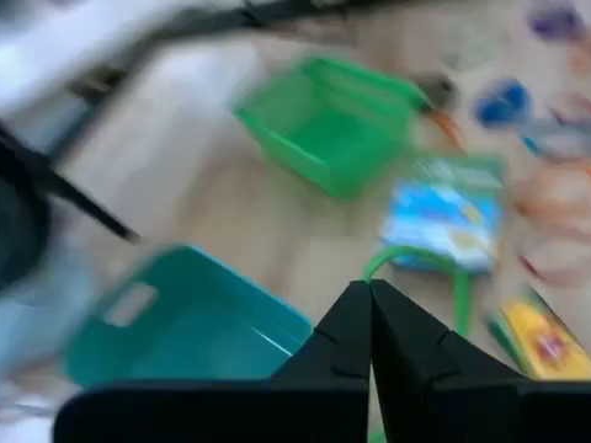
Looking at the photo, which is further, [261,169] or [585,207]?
[261,169]

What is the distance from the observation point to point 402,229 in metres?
0.269

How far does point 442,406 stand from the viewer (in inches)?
2.07

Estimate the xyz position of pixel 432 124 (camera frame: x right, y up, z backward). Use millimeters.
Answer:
(133, 94, -376)

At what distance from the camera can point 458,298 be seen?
252mm

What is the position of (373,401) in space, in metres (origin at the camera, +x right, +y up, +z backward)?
(0.045, -0.105, -0.226)

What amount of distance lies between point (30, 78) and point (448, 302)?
14.12 inches

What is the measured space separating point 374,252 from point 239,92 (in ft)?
1.079

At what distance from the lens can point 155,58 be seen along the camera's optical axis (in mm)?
694

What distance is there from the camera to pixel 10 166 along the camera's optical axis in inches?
10.57

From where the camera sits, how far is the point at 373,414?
0.223 m

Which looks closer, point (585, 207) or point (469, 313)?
point (469, 313)

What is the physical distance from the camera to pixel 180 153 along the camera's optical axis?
0.473 metres

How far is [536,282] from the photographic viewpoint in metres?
0.242

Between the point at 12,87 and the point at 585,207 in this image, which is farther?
the point at 12,87

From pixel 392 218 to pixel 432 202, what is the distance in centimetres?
3.1

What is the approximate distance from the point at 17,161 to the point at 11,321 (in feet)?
0.481
